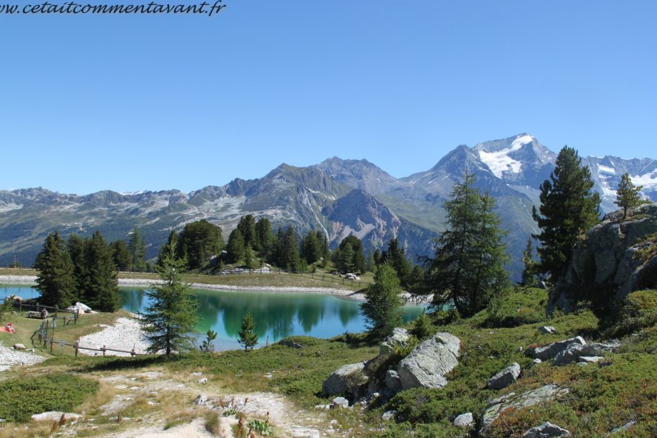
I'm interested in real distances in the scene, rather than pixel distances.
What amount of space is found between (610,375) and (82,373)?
92.3 ft

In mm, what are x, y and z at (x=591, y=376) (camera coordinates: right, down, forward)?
(7445, 4454, 11422)

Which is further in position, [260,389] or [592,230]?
[592,230]

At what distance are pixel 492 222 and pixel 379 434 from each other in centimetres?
2502

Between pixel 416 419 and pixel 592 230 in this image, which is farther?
pixel 592 230

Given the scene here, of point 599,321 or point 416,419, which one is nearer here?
point 416,419

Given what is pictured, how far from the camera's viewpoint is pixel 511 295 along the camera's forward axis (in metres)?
36.3

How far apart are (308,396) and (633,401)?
13.4 metres

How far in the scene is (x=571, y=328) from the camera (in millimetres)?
18678

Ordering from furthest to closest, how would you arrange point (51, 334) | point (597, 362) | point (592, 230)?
point (51, 334) > point (592, 230) > point (597, 362)

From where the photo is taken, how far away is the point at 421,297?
38.2 metres

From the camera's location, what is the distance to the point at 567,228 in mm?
39586

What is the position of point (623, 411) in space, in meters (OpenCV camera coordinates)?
(6.71, 4.39, 9.14)

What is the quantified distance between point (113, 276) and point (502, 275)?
194 ft

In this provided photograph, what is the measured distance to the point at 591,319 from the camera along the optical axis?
2025 centimetres

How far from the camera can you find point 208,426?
12355 millimetres

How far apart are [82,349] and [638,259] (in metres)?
44.4

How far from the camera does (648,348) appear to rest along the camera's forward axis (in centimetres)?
1262

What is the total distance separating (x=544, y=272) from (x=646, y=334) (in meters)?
30.7

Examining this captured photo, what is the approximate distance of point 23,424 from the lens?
15.9 meters

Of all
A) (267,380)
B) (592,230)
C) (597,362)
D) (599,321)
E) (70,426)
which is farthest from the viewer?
(592,230)

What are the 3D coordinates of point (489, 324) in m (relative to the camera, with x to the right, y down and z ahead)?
(10.21, 6.75, 25.92)

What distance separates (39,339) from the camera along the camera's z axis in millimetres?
37785
